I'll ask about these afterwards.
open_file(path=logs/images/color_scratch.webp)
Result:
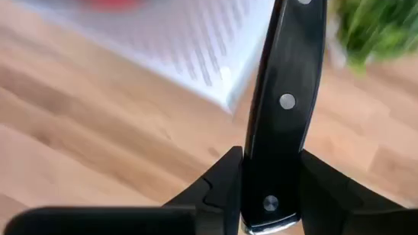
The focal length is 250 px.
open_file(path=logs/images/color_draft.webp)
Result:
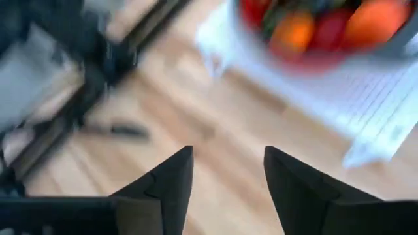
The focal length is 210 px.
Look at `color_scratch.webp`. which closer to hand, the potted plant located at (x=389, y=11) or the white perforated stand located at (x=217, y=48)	The white perforated stand
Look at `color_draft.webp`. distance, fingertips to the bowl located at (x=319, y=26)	20.9 centimeters
